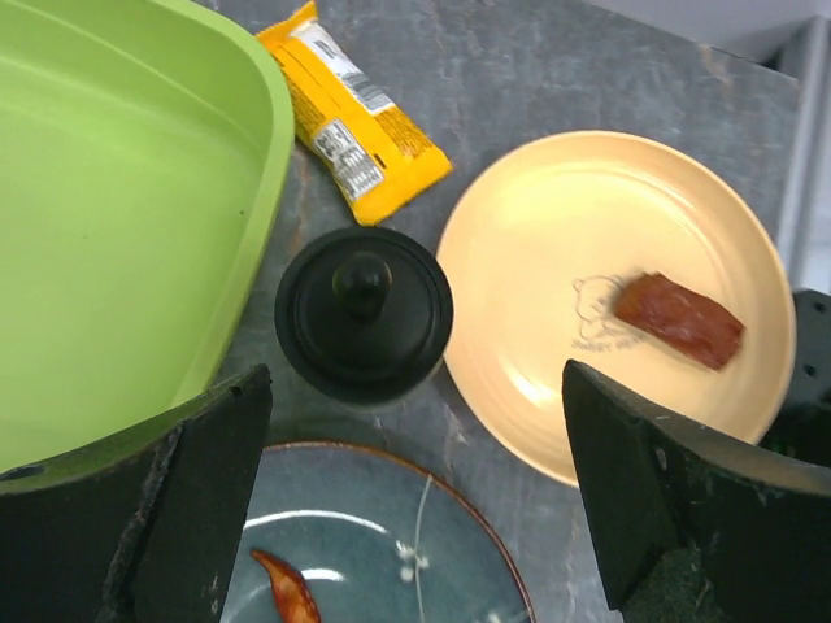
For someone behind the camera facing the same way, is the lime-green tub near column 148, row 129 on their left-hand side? Yes
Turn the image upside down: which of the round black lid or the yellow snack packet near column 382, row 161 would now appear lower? The yellow snack packet
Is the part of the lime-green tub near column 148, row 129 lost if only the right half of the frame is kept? Yes
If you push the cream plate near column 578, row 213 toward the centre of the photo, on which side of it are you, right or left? Right
